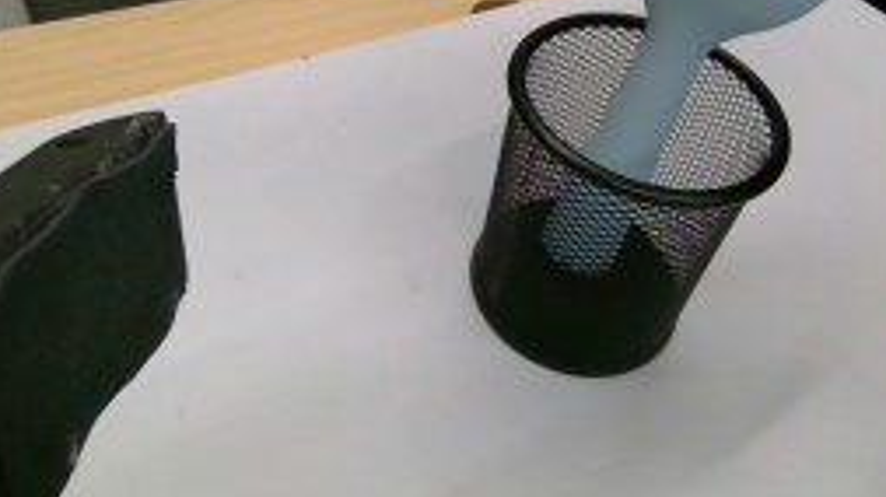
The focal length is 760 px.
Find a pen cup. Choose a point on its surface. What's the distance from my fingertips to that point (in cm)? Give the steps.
Where the fingertips would meet: at (565, 191), depth ≈ 11.4 cm
Pen cup: at (586, 323), depth ≈ 25.5 cm
Forward = object depth - fingertip depth = 25.5 - 11.4 = 14.1 cm
Right of the fingertips ≈ 1.9 cm
Down from the fingertips ≈ 5.4 cm
Distance = √(forward² + right² + down²) = √(14.1² + 1.9² + 5.4²) = 15.2 cm
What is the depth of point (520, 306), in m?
0.264
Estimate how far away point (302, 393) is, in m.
0.248
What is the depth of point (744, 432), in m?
0.270
